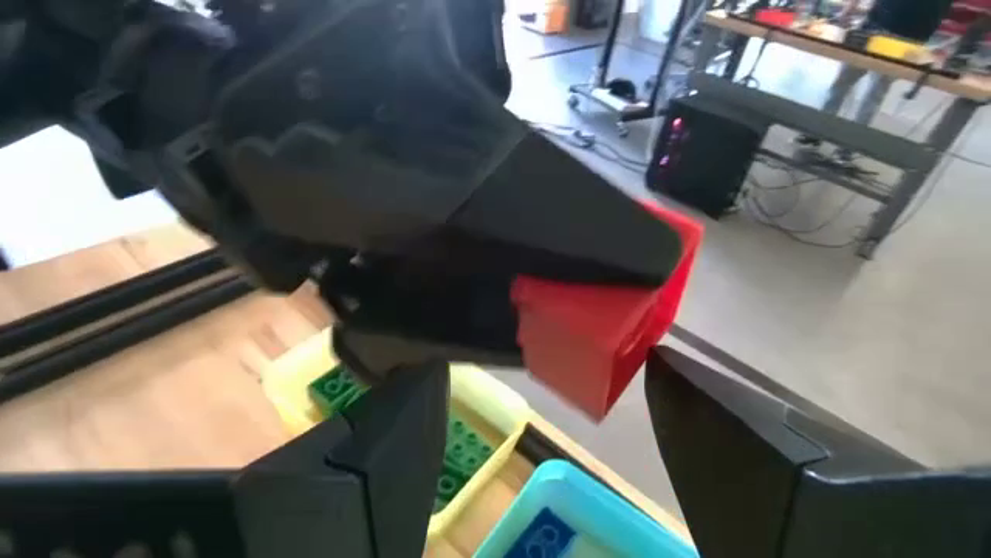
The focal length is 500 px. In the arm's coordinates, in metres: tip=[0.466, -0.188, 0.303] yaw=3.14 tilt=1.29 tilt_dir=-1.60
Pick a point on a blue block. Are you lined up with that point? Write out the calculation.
Blue block: at (552, 529)
Spot straight below the gripper: (554, 365)
Gap right in the image ≈ 0.055 m
Gap up in the image ≈ 0.111 m, ignoring height (the point only appears below the landing spot because of the viewpoint)
Image right, in the arm's axes = (cos(yaw), sin(yaw)) = (cos(3.14), sin(3.14)) = (-1.000, 0.002)
Image up, in the arm's axes = (-sin(yaw), cos(yaw)) = (-0.002, -1.000)
Move = gap right × image right + gap up × image up = 0.055 × (-1.000, 0.002) + 0.111 × (-0.002, -1.000) = (-0.055, -0.111) m
Goal = tip + move = (0.466, -0.188) + (-0.055, -0.111) = (0.411, -0.299) m
Length of the move = √((-0.055)² + (-0.111)²) = 0.124 m
Lined up (within 0.02 m)? 0.124 ≥ 0.02, so no
